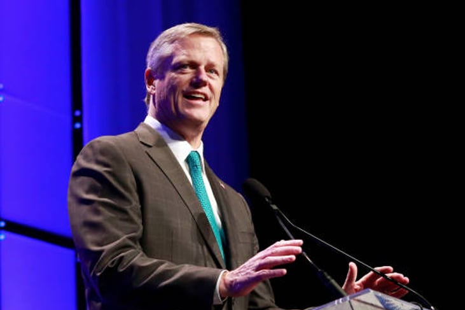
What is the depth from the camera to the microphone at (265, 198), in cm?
537.1
